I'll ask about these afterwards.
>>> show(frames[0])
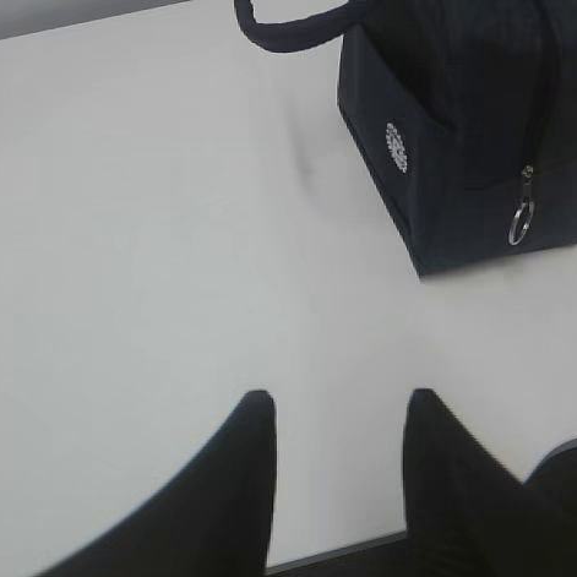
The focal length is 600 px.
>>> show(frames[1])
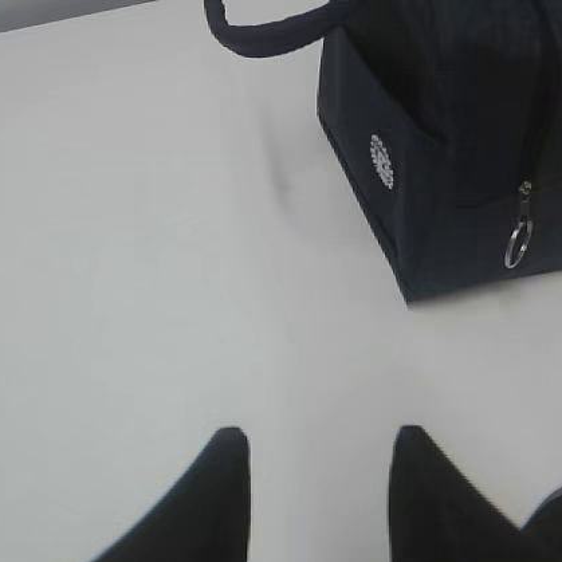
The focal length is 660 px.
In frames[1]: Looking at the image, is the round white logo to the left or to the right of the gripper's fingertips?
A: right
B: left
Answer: A
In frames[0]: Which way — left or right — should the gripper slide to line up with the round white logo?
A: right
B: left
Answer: A
